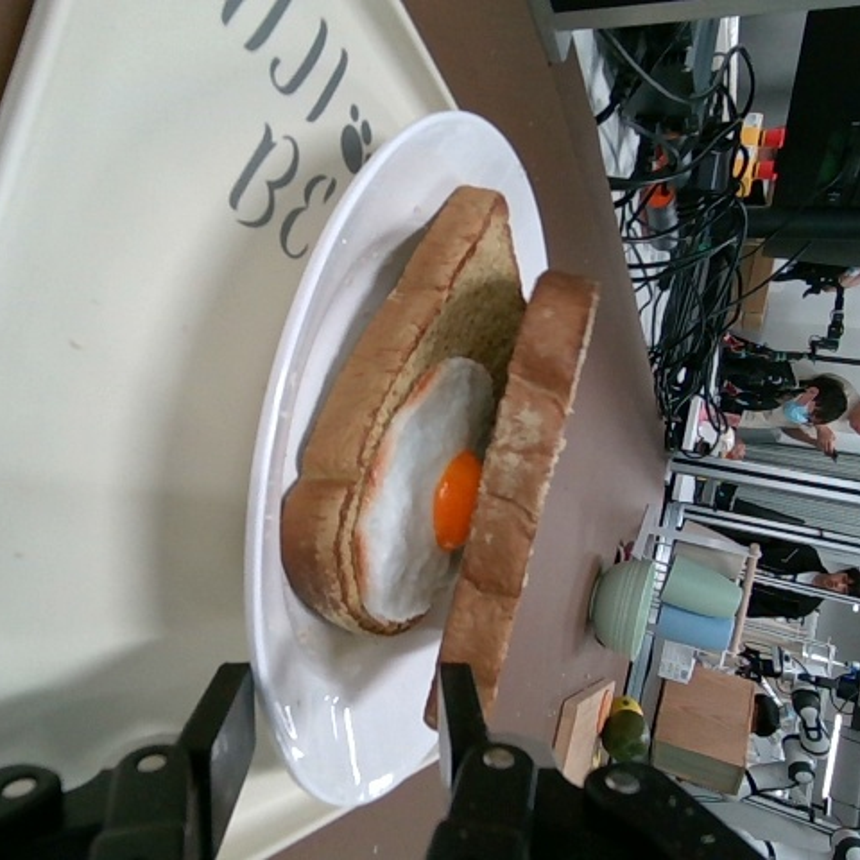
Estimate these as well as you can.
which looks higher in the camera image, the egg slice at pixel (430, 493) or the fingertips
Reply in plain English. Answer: The egg slice at pixel (430, 493) is higher in the camera image.
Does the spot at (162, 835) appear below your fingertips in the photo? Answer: Yes.
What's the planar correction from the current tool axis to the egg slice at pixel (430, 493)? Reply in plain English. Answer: The end effector points straight at the egg slice at pixel (430, 493) after shifting 0.9in right and 1.5in up.
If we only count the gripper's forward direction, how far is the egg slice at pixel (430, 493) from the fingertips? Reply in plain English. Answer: Along where the gripper points, the separation between its tips and the egg slice at pixel (430, 493) is 2.5in.
